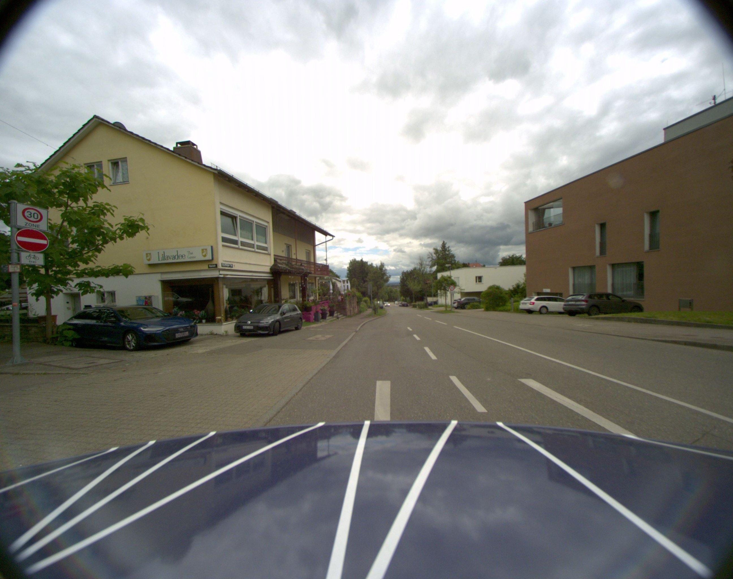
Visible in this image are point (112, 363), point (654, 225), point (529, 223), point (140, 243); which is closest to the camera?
point (112, 363)

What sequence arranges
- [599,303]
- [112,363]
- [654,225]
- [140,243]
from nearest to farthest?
[112,363]
[140,243]
[599,303]
[654,225]

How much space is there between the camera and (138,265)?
1187 centimetres

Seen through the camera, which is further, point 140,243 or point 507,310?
point 507,310

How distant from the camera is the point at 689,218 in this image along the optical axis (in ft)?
49.3

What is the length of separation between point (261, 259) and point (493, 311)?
2382 centimetres

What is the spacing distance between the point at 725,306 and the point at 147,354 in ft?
88.5

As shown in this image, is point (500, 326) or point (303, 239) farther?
point (303, 239)

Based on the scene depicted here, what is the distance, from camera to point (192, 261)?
11134 mm

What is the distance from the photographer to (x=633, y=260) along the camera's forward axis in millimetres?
17884

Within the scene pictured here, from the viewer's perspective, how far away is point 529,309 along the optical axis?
20.3m

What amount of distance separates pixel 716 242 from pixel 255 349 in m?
23.9

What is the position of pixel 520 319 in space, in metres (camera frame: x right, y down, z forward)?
(10.53, 1.86, 17.77)

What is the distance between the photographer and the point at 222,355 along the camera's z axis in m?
7.93

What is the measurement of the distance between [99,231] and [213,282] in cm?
388

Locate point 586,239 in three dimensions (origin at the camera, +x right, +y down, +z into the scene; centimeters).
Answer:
(1784, -435, 2097)

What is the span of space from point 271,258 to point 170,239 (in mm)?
4877

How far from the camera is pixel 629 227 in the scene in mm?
17995

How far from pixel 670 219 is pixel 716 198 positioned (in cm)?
202

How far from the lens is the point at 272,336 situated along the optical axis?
1107cm

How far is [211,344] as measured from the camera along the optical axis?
1014cm

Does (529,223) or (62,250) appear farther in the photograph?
(529,223)

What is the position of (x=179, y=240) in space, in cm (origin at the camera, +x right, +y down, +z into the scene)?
(-833, -231, 1140)
